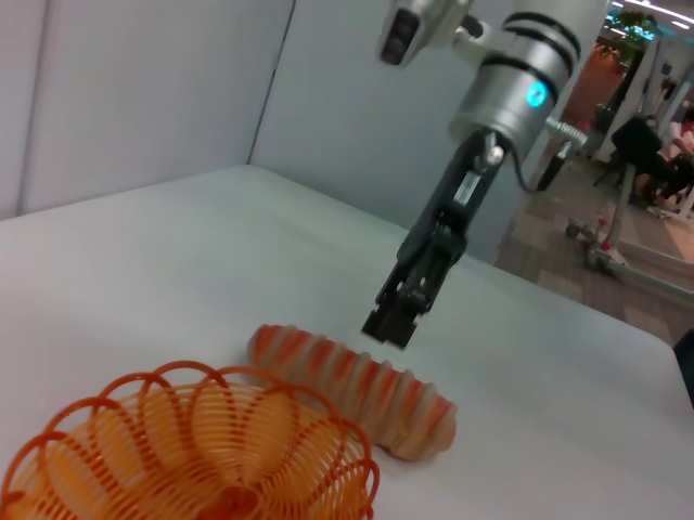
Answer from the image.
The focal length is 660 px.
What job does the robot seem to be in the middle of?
Probably moving bread into a basket
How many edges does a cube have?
Twelve edges
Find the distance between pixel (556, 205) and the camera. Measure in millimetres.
3918
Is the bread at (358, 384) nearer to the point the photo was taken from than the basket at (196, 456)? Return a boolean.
False
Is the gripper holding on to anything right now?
No, it looks empty
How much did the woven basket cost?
I can't tell its price from a photo.
